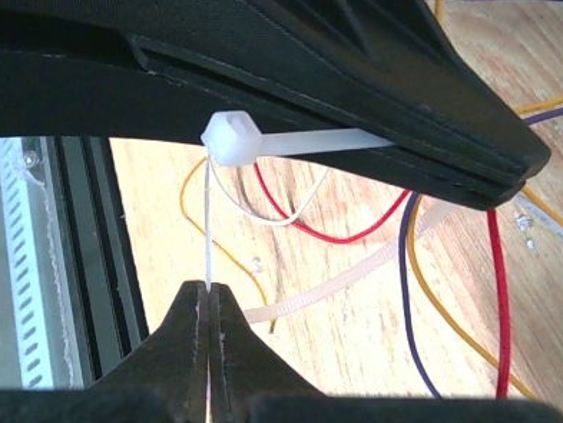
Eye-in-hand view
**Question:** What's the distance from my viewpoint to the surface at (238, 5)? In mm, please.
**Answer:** 95 millimeters

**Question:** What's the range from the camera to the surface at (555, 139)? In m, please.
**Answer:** 0.182 meters

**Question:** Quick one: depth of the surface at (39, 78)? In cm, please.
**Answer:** 9.8 centimeters

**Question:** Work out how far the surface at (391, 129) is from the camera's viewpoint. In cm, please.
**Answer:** 10.6 centimeters

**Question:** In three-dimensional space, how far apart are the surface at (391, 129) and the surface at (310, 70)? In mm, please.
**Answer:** 19 millimeters

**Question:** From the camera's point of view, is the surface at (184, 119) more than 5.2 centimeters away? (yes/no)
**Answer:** yes

